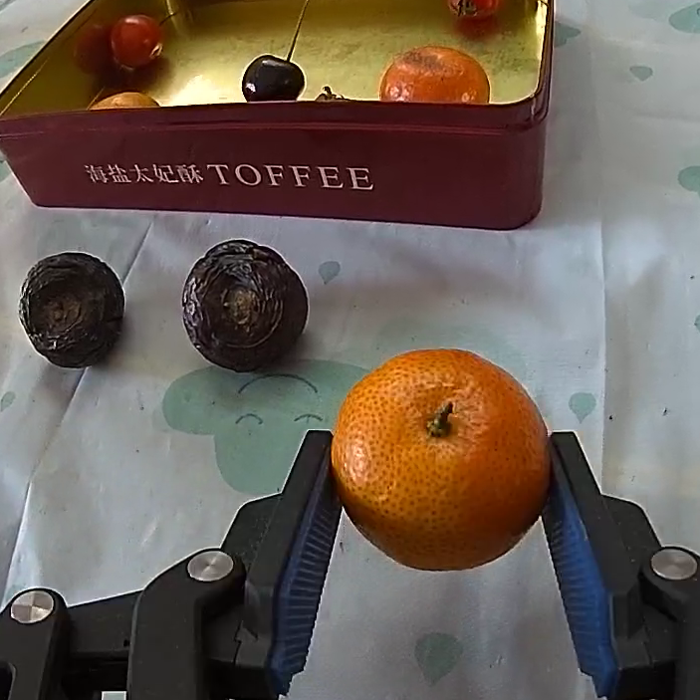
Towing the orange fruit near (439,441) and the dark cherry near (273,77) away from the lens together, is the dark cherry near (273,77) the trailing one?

No.

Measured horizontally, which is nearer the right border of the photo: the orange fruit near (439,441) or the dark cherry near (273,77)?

The orange fruit.

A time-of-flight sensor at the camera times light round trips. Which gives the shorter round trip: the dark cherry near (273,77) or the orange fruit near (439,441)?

The orange fruit.

